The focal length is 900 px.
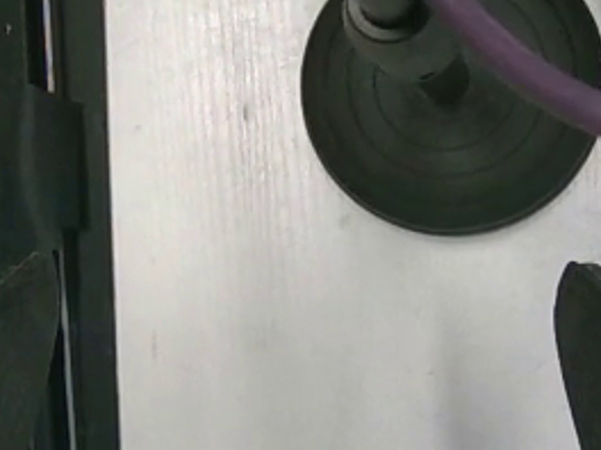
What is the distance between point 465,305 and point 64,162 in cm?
16.9

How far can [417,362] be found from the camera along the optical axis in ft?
1.10

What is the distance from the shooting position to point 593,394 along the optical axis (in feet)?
0.43

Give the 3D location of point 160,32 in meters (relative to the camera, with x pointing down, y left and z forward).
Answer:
(-0.076, 0.055, 0.353)

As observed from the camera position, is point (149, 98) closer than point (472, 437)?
No

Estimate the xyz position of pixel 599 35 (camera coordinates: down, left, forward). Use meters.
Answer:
(-0.068, -0.108, 0.316)

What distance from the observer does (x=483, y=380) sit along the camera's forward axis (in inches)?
12.99

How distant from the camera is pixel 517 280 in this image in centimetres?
32.7

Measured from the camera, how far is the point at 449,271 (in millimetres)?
332

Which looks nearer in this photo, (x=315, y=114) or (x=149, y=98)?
(x=315, y=114)

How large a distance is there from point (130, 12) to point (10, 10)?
52mm

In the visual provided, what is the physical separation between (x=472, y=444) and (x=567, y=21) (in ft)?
0.52

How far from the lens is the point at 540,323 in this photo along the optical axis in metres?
0.33

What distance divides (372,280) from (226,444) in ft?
0.28

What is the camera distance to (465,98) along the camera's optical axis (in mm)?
321

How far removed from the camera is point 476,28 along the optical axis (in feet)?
0.58

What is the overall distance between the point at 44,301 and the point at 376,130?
0.644ft

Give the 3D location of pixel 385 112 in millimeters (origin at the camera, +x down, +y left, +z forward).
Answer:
(-41, -31, 325)

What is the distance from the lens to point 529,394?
12.87 inches

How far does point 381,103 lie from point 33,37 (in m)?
0.15
